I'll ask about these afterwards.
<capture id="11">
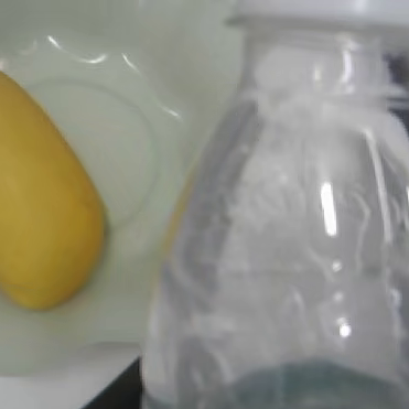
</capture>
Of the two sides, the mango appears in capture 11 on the left.
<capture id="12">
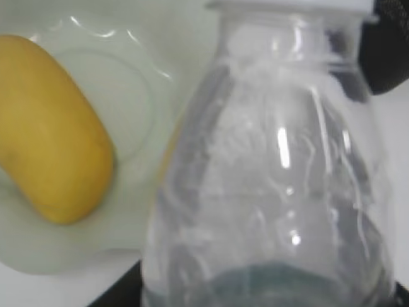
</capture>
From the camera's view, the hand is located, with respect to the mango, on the right.
